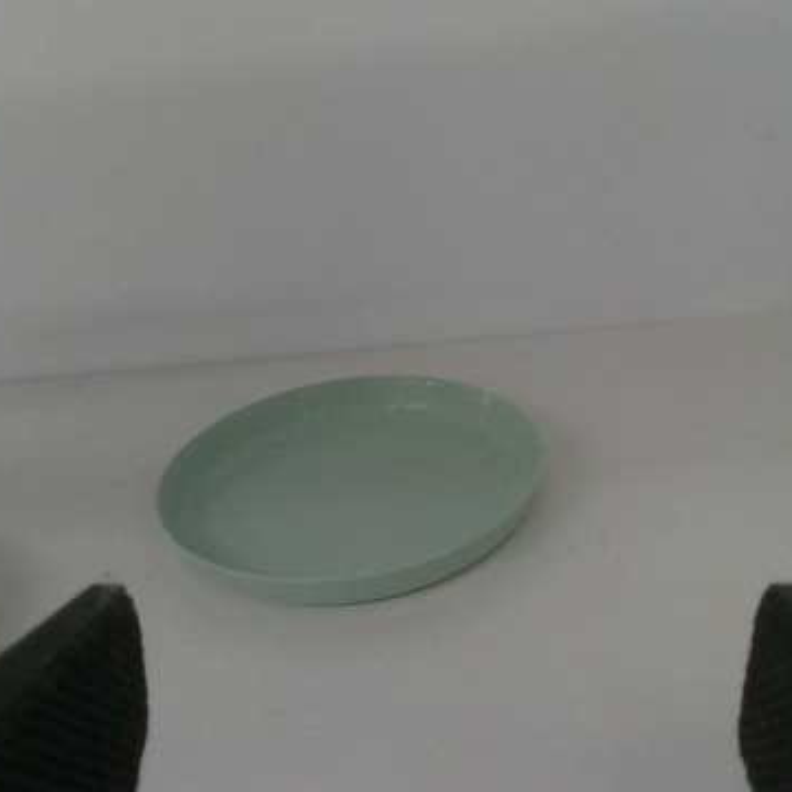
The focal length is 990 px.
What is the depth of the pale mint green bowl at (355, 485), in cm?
46.3
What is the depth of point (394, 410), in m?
0.545
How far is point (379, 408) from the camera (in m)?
0.548
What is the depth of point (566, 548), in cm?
42.6
